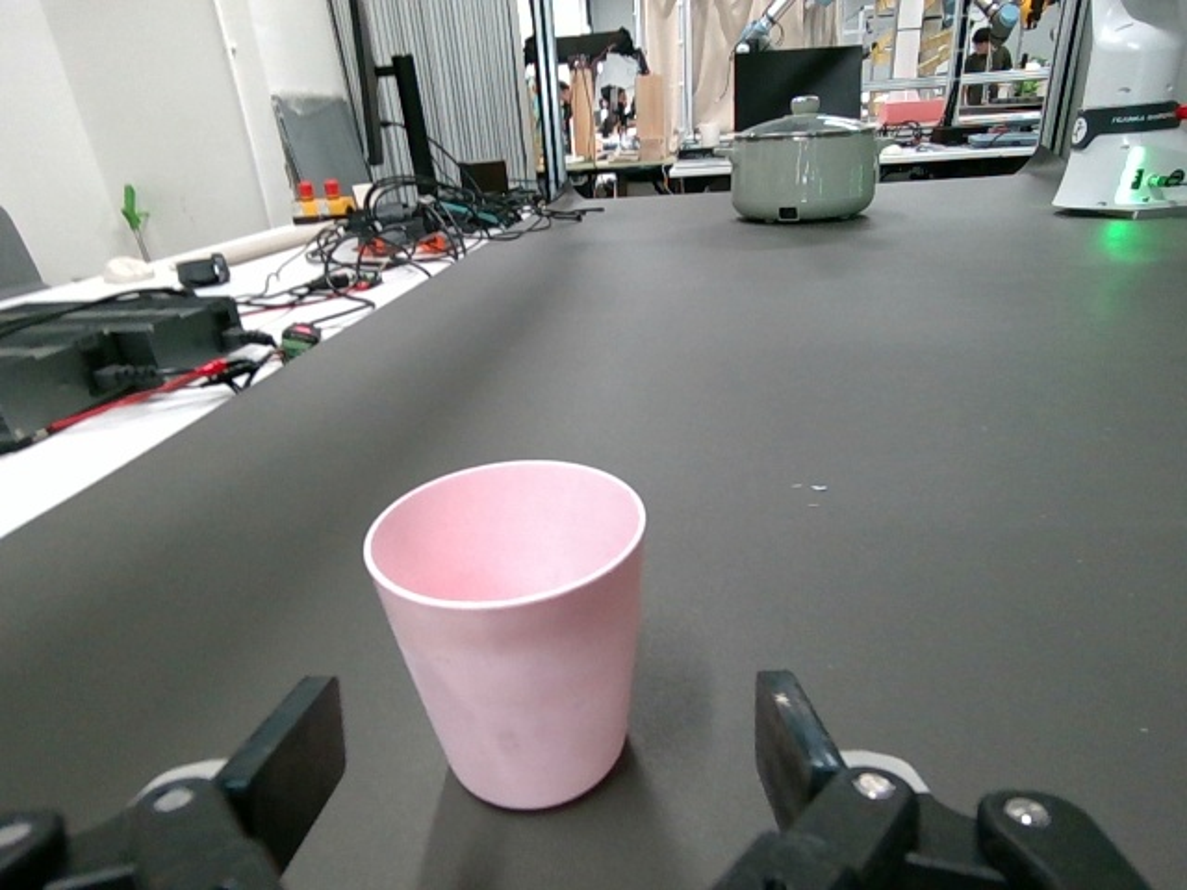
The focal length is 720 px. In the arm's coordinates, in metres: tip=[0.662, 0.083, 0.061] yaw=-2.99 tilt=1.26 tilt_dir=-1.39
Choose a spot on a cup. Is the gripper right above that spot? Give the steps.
Cup: pixel (509, 629)
Where the gripper would land: (580, 887)
Gap right in the picture: about -0.010 m
Gap up in the picture: about 0.011 m
Picture right, in the arm's axes = (cos(yaw), sin(yaw)) = (cos(-2.99), sin(-2.99)) = (-0.989, -0.151)
Picture up, in the arm's axes = (-sin(yaw), cos(yaw)) = (0.151, -0.989)
Move = gap right * picture right + gap up * picture up = -0.010 * (-0.989, -0.151) + 0.011 * (0.151, -0.989) = (0.012, -0.009) m
Target = tip + move = (0.662, 0.083) + (0.012, -0.009) = (0.674, 0.074) m
Distance to move = sqrt(0.012^2 + (-0.009)^2) = 0.015 m
Lined up (within 0.02 m)? 0.015 < 0.02, so yes
